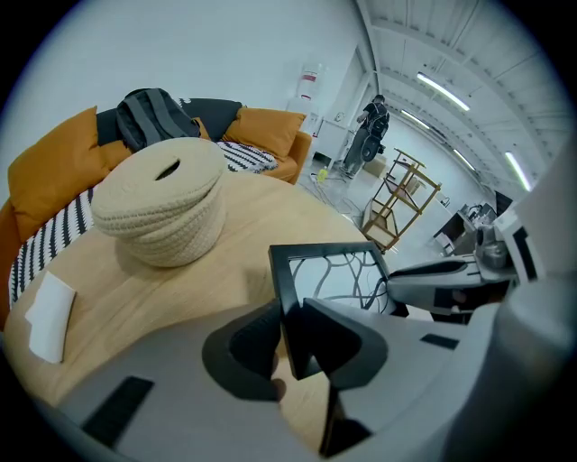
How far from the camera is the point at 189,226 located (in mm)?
113

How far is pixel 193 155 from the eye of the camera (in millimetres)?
160

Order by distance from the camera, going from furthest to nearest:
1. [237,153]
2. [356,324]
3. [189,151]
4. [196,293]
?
[237,153], [189,151], [196,293], [356,324]

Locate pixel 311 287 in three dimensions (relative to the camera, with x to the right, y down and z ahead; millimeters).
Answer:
(23, 53, 123)

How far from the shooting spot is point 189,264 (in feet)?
0.50

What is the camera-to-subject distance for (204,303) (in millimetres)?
129

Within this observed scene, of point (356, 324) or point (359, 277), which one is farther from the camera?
point (359, 277)

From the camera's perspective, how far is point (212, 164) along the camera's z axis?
152 mm

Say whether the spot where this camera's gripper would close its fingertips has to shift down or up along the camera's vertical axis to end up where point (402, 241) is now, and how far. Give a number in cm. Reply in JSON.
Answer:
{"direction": "down", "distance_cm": 6.2}

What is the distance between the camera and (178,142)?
0.17 meters

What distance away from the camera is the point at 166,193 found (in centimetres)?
9.2

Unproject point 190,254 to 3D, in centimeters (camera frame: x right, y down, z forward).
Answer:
(-11.3, 2.7, 13.9)

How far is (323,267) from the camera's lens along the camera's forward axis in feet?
0.44

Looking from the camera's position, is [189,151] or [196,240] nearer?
[196,240]

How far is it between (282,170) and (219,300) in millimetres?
758

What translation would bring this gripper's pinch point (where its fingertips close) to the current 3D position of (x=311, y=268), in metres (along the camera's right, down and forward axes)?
(0.016, -0.017, 0.021)

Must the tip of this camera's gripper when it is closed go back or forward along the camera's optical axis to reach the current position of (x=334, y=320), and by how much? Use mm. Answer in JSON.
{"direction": "back", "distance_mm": 42}

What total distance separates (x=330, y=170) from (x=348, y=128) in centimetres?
78.4

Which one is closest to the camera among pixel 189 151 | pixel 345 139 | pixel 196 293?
pixel 196 293

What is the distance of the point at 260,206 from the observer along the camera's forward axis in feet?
0.89

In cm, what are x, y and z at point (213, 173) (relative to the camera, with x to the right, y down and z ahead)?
(-8.6, -6.8, 14.0)

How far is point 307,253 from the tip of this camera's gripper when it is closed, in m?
0.04

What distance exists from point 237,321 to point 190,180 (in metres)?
0.14

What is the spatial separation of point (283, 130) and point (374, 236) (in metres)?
1.05

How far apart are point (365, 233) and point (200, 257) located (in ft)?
3.82

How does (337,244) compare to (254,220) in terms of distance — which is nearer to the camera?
(337,244)

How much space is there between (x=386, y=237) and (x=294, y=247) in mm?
1162
